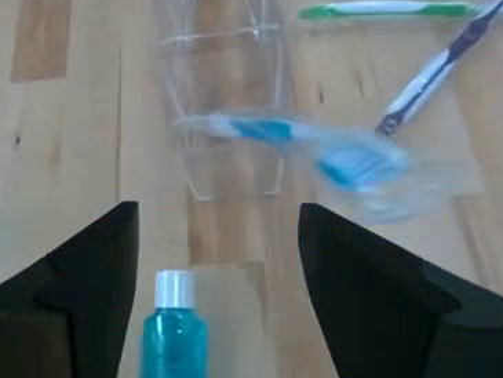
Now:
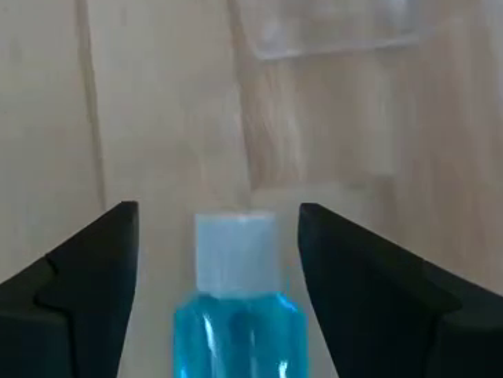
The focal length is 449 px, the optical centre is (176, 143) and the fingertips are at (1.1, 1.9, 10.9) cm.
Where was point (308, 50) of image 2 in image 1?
[221, 196]
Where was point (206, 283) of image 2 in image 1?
[159, 302]
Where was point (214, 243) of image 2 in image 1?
[162, 281]
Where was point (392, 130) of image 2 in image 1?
[262, 238]
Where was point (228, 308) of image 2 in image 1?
[167, 313]
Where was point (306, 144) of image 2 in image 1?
[218, 243]
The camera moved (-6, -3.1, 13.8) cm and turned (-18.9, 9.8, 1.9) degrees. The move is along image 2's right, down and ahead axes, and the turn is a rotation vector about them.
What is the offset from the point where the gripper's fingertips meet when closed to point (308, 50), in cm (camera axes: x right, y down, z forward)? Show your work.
Same point in image 1: (221, 196)
Lens distortion: small
With the camera's turn undone = (221, 196) rotated by (18.9, -9.8, -1.9) degrees = (143, 46)
Parallax in x = 143 - 308 = -165 px
Pixels from centre = 143 - 176 = -33 px
Depth = (focal length × move right - pixels from centre × move ahead) / parallax = (449 × (-6) - (-33) × 13.8) / (-165) = (-2694 - (-455.4)) / (-165) = -2238.6 / (-165) = 13.6 cm
Right of the camera = (x - centre x) × depth / focal length = (308 - 176) × 13.6 / 449 = 4.0 cm
Down from the camera = (y - centre y) × depth / focal length = (50 - 143) × 13.6 / 449 = -2.8 cm
Offset = (right, down, depth) - fingertips = (4.0, -2.8, 13.6) - (1.1, 1.9, 10.9) = (2.9, -4.7, 2.7) cm
Is that point where the fingertips would close? no
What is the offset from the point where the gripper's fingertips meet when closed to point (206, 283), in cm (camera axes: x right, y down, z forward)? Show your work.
Same point in image 1: (159, 302)
Lens distortion: small
With the camera's turn undone = (159, 302) rotated by (18.9, -9.8, -1.9) degrees = (86, 151)
Parallax in y = 151 - 283 = -132 px
Pixels from centre = 151 - 143 = 8 px
Depth = (focal length × move down - pixels from centre × move ahead) / parallax = (449 × (-3.1) - 8 × 13.8) / (-132) = (-1391.9 - 110.4) / (-132) = -1502.3 / (-132) = 11.4 cm
Right of the camera = (x - centre x) × depth / focal length = (206 - 176) × 11.4 / 449 = 0.8 cm
Down from the camera = (y - centre y) × depth / focal length = (283 - 143) × 11.4 / 449 = 3.6 cm
Offset = (right, down, depth) - fingertips = (0.8, 3.6, 11.4) - (1.1, 1.9, 10.9) = (-0.3, 1.7, 0.5) cm
Is that point where the fingertips would close? maybe
